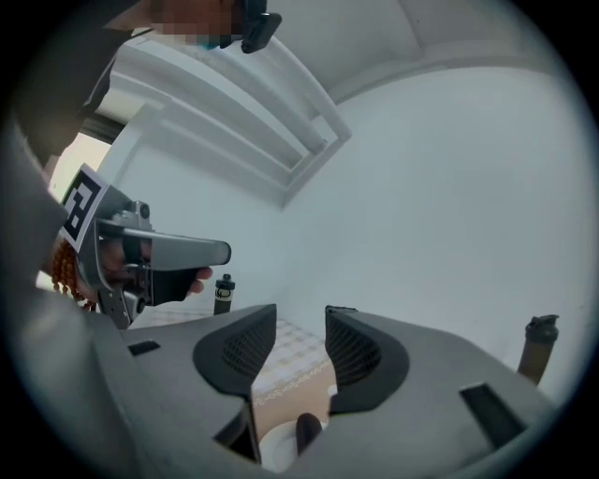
(1) If you stretched a string from pixel (361, 113) straight to pixel (187, 293), how long would it be, in millimetres? Format: JSON
Solution: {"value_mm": 1088}
(2) If you stretched a string from pixel (401, 259) straight to pixel (324, 297), how long would it be, in millimetres? Format: JSON
Solution: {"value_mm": 354}
(3) If you stretched a string from pixel (239, 321) straight to pixel (394, 273), how long would it be, in millimetres? Format: JSON
Solution: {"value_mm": 513}
(4) What's the camera depth reading for pixel (187, 293), in millimetres? Format: JSON
Solution: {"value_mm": 140}
(5) Distance from camera: which is greater, pixel (341, 125) or pixel (239, 321)? Format: JSON
Solution: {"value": "pixel (341, 125)"}
